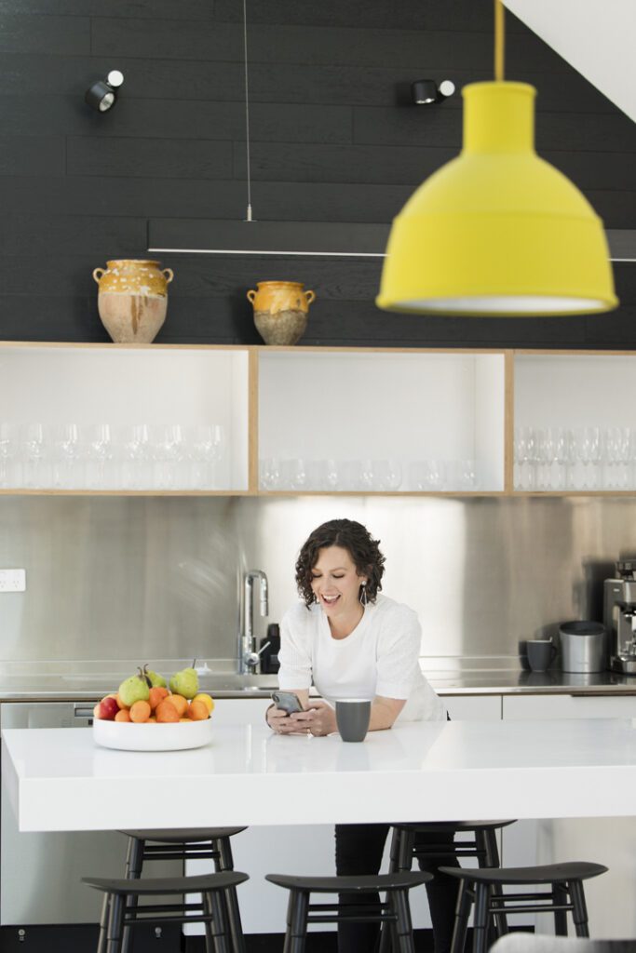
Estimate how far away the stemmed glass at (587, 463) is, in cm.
549.6
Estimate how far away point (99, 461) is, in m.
5.184
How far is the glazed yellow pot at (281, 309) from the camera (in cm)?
532.8
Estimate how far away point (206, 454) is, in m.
5.258
